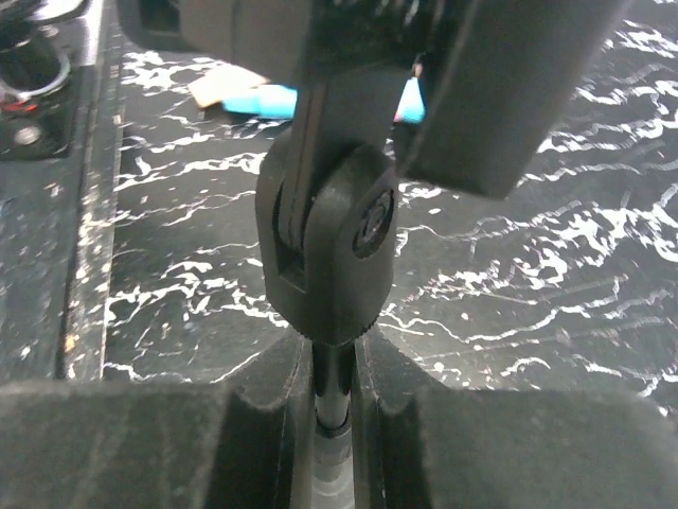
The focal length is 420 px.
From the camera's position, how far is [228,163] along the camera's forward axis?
0.400 meters

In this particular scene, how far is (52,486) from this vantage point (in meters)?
0.029

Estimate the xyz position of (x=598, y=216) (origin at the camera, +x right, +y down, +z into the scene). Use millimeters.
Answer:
(246, -40, 391)

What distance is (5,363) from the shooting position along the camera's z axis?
1.030 ft

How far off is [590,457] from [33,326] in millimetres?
400

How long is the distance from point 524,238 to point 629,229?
0.105 metres

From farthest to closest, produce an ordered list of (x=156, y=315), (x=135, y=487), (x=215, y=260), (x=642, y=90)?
(x=642, y=90) > (x=215, y=260) > (x=156, y=315) > (x=135, y=487)

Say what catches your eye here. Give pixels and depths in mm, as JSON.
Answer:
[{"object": "swivel joint", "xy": [328, 255], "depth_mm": 66}]

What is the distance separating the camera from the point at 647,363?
0.332 metres

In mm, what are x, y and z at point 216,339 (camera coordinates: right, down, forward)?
(-97, 64, 326)

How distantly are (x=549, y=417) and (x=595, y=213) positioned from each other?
1.413ft

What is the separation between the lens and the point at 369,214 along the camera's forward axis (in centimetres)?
6.9

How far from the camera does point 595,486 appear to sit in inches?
1.14

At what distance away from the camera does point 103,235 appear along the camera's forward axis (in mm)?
364

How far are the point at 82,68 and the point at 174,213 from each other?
22.8 centimetres

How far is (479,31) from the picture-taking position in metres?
0.049

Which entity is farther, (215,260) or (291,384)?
(215,260)

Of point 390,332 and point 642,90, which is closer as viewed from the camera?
point 390,332
